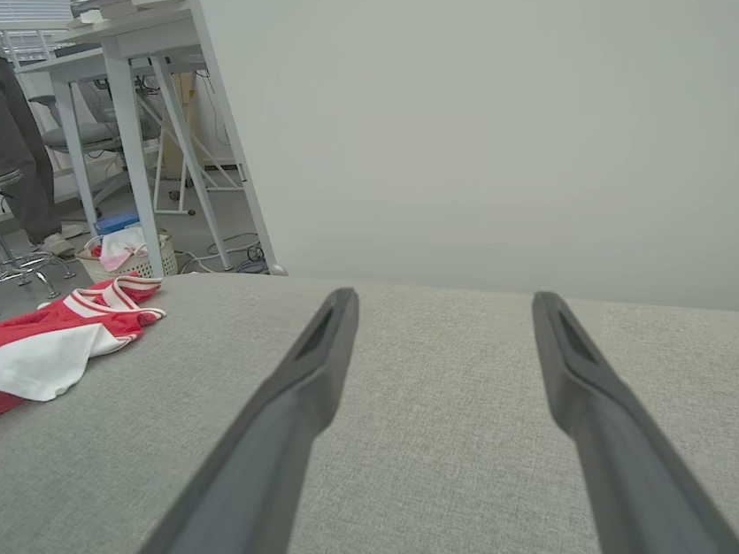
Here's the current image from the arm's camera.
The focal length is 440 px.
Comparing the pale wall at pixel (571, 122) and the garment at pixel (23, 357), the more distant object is the pale wall.
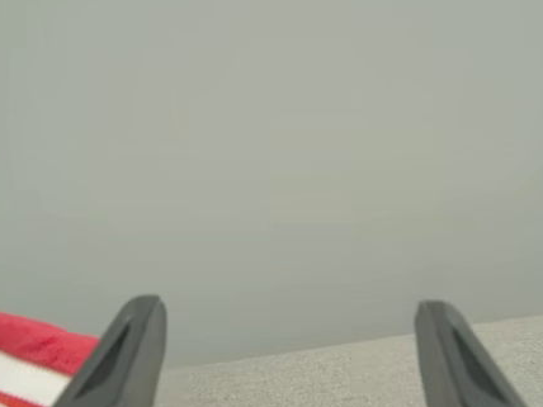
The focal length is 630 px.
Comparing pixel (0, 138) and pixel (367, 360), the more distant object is pixel (0, 138).
